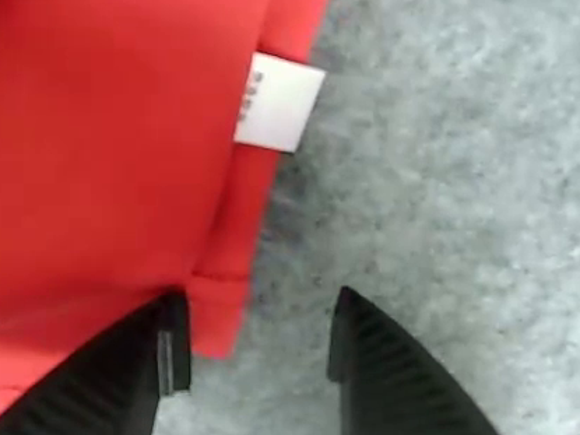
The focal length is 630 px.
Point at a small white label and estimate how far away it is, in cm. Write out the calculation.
Pixel: (277, 101)
Edges: (268, 149), (290, 62)
Size in pixels = sqrt((290 - 268)^2 + (149 - 62)^2) = 90 px
Real size ≈ 1.6 cm
Distance = focal length * real size / size in pixels = 630 * 1.6 / 90 = 11.2 cm
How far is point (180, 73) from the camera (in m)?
0.102
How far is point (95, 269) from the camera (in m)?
0.117
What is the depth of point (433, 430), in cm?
9.0
